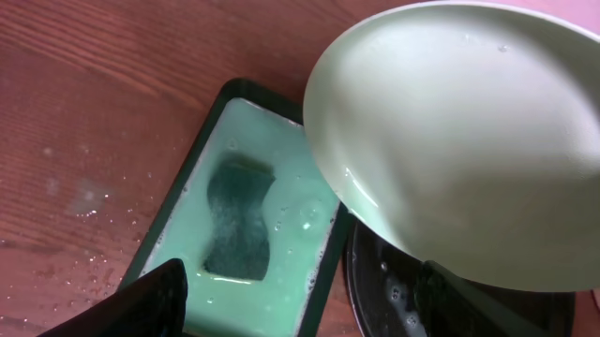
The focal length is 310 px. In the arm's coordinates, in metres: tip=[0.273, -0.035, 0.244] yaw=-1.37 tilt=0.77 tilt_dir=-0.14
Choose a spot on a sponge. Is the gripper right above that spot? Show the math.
Sponge: pixel (234, 220)
Going straight down, the gripper lands at: (229, 257)
Gap right in the picture ≈ 0.002 m
Gap up in the picture ≈ 0.037 m
Picture right, in the arm's axes = (cos(yaw), sin(yaw)) = (cos(-1.37), sin(-1.37)) = (0.199, -0.980)
Picture up, in the arm's axes = (-sin(yaw), cos(yaw)) = (0.980, 0.199)
Move = gap right × picture right + gap up × picture up = 0.002 × (0.199, -0.980) + 0.037 × (0.980, 0.199) = (0.037, 0.005) m
New position = tip + move = (0.273, -0.035) + (0.037, 0.005) = (0.310, -0.030) m
Length of the move = √(0.037² + 0.005²) = 0.037 m
Lined up (within 0.02 m)? 0.037 ≥ 0.02, so no
